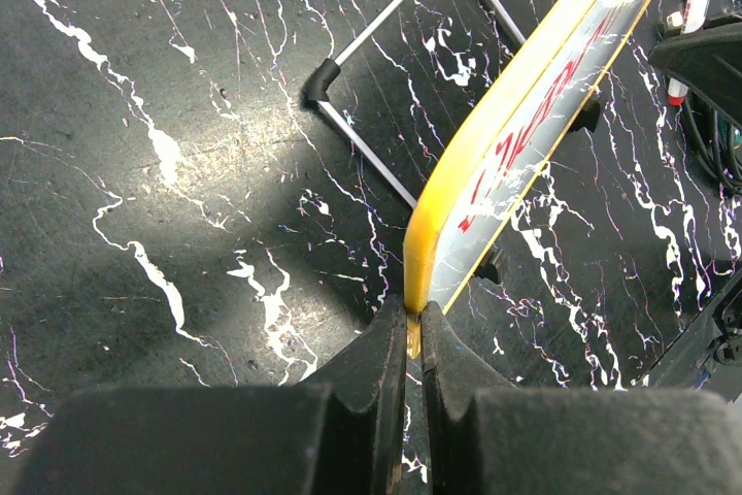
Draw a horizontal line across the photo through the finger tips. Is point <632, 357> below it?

yes

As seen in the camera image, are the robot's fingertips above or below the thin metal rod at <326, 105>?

below

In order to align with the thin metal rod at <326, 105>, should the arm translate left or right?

left

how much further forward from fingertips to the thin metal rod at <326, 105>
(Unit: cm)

about 14.6 cm

